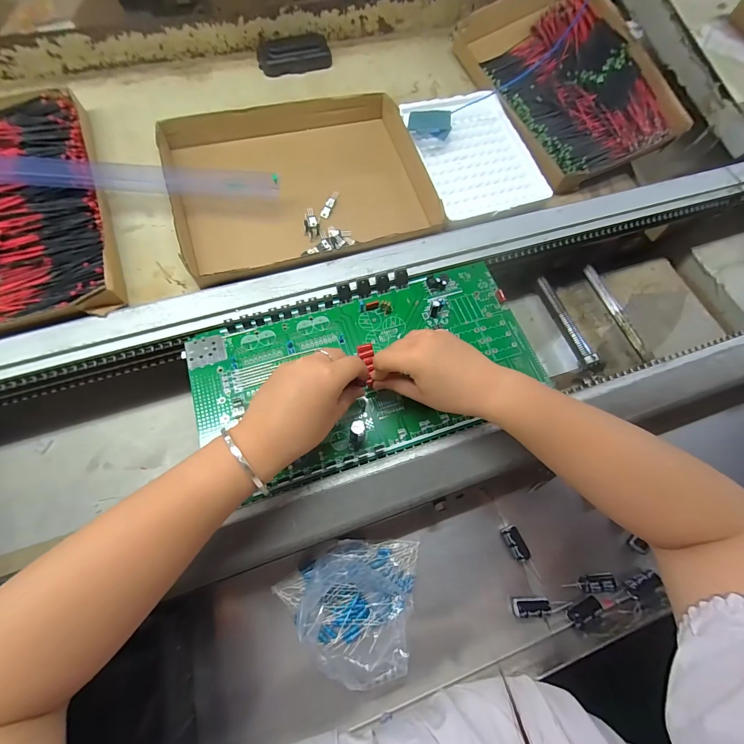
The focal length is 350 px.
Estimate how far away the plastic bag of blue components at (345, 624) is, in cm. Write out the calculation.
Endpoints: (348, 539), (349, 690)
True size ≈ 13.8 cm
Apparent size = √((349 - 348)² + (690 - 539)²) = 151 px
Depth = focal length × true size / apparent size = 350 × 13.8 / 151 = 32.0 cm
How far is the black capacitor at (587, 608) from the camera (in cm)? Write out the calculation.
Endpoints: (569, 620), (600, 602)
True size ≈ 3.4 cm
Apparent size = √((600 - 569)² + (620 - 602)²) = 36 px
Depth = focal length × true size / apparent size = 350 × 3.4 / 36 = 33.1 cm
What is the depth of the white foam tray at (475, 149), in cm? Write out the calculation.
Endpoints: (453, 97), (505, 212)
True size ≈ 17.5 cm
Apparent size = √((505 - 453)² + (212 - 97)²) = 126 px
Depth = focal length × true size / apparent size = 350 × 17.5 / 126 = 48.6 cm
